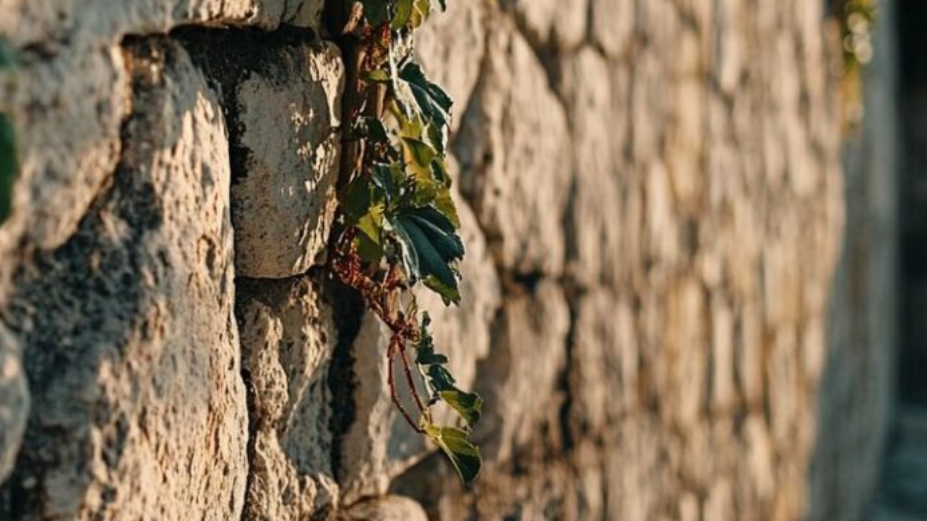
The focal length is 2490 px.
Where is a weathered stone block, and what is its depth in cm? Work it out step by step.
Pixel: (370, 390)
Edges: (344, 496), (486, 245)
Apparent size = sqrt((486 - 344)**2 + (496 - 245)**2) = 288 px
Real size ~ 16.2 cm
Depth = focal length * real size / apparent size = 2490 * 16.2 / 288 = 140.1 cm
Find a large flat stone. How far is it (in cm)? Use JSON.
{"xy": [286, 413], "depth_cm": 127.3}
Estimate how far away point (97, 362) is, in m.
1.084
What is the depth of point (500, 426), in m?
1.571
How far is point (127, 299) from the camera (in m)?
1.104
